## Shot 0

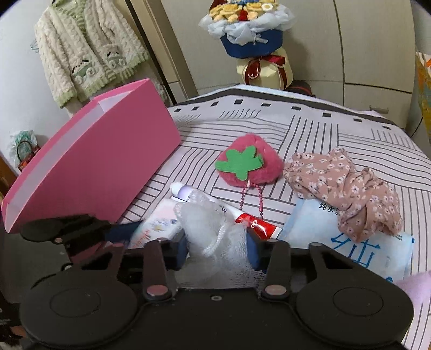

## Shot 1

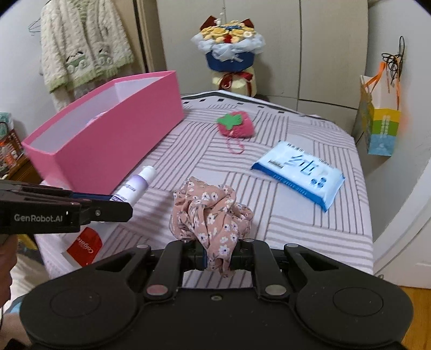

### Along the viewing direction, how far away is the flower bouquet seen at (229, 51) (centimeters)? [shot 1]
60.6 centimetres.

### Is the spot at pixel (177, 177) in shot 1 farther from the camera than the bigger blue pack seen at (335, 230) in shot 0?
Yes.

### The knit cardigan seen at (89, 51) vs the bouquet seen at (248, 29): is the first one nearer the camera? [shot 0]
No.

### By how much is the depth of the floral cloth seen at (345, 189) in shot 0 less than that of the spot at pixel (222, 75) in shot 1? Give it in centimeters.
62.9 centimetres.

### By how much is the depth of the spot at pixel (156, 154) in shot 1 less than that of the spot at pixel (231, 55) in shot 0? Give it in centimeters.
19.3 centimetres.

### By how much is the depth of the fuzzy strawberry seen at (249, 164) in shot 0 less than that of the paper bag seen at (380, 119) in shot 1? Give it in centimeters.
25.8 centimetres.

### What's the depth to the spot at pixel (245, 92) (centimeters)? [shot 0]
37.5 centimetres.

